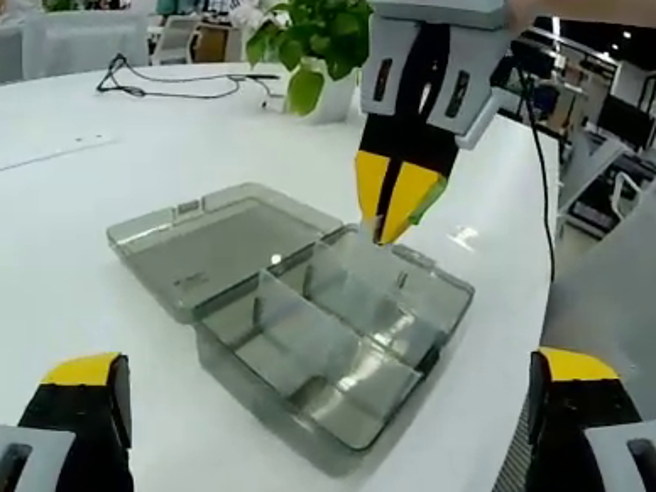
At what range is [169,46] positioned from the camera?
2.258 m

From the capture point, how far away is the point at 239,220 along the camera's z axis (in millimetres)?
300

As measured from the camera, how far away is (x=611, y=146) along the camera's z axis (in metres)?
1.070

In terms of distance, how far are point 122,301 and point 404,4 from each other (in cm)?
26.1

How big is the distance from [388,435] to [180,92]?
78.8 centimetres

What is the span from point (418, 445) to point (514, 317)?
178 mm

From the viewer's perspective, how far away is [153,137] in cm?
47.0

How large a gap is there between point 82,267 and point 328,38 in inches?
22.41

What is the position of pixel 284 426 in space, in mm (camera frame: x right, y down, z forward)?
(-24, 104, 184)

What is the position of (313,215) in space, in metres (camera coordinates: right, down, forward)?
(-0.013, -0.027, 0.314)

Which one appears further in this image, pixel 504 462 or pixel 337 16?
pixel 337 16

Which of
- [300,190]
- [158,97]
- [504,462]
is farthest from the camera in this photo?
[158,97]

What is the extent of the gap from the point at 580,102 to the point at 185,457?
5.310 m

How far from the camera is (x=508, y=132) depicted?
117.8cm

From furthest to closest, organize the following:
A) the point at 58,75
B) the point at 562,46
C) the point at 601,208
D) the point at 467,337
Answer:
1. the point at 562,46
2. the point at 601,208
3. the point at 58,75
4. the point at 467,337

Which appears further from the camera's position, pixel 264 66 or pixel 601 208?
pixel 601 208

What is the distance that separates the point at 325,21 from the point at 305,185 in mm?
374

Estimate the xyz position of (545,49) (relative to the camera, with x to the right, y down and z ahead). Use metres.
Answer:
(3.198, -2.732, 3.893)

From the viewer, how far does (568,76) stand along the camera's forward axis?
401.3 centimetres

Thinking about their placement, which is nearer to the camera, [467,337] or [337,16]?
[467,337]

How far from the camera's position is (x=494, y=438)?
0.636 ft

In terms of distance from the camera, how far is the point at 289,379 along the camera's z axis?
21.2 centimetres

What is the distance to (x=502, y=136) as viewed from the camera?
109.7cm
